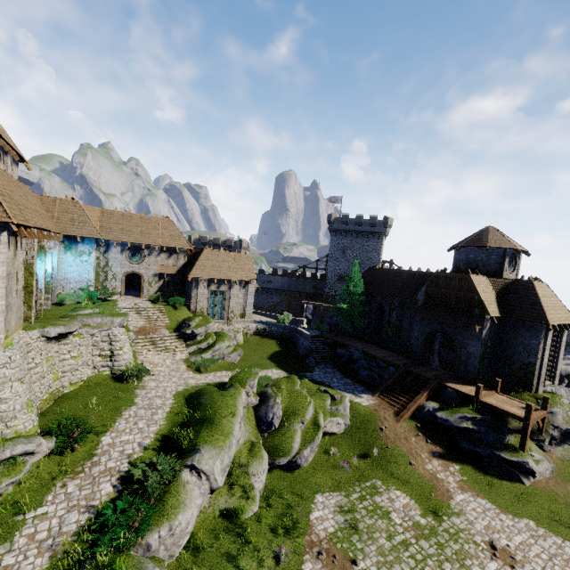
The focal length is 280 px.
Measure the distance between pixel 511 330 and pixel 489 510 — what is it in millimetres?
14298

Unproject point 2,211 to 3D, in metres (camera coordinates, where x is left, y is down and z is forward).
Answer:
(11.74, -3.05, 11.84)

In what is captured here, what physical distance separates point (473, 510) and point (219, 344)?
68.1ft

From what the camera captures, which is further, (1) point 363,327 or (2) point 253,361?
(1) point 363,327

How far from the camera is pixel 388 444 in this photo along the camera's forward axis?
1936 centimetres

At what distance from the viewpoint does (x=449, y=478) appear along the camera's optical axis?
1778 cm

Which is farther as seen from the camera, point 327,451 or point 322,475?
point 327,451

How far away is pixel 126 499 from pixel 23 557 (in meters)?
2.96

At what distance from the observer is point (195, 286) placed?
3155 centimetres

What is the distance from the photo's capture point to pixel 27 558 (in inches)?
360

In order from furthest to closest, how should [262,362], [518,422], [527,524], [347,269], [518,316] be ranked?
[347,269] → [262,362] → [518,316] → [518,422] → [527,524]

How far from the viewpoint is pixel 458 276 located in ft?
81.9

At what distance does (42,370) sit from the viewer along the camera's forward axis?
16.2m

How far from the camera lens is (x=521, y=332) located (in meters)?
23.5

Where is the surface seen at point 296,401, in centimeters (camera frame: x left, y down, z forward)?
(-81, 842, 2066)

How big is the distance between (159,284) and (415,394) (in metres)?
28.1

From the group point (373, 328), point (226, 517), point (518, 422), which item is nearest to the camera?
point (226, 517)

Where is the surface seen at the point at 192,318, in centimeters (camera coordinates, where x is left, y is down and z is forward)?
(910, 330, 2814)

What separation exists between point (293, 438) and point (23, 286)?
18113mm

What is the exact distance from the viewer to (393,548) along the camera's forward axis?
1302 cm

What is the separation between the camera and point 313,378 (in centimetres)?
2653

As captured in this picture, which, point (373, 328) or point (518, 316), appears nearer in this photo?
point (518, 316)

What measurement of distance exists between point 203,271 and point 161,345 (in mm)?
9692
